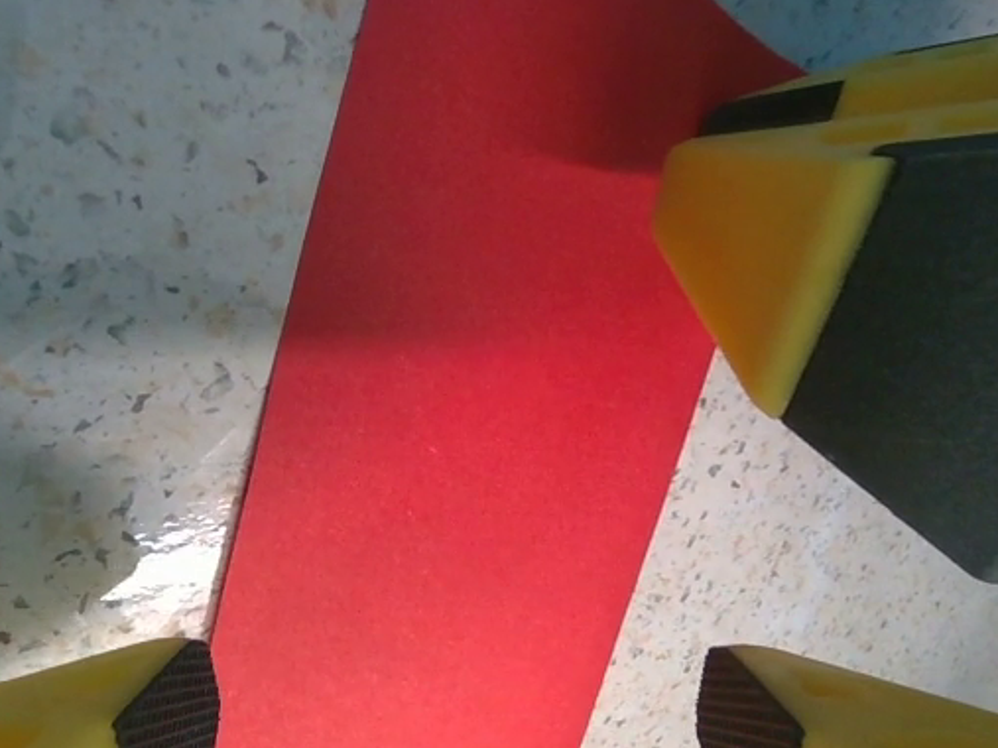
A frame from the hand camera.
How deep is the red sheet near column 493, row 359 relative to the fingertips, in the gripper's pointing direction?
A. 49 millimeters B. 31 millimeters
A
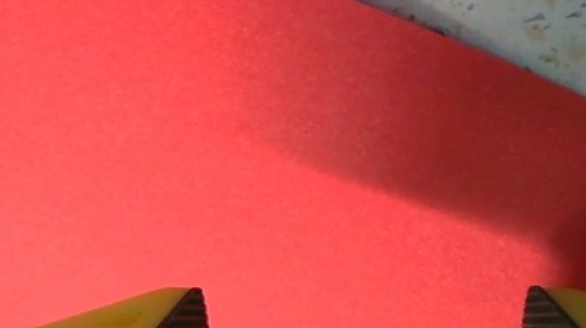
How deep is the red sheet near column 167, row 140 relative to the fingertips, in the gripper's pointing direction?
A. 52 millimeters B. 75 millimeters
A
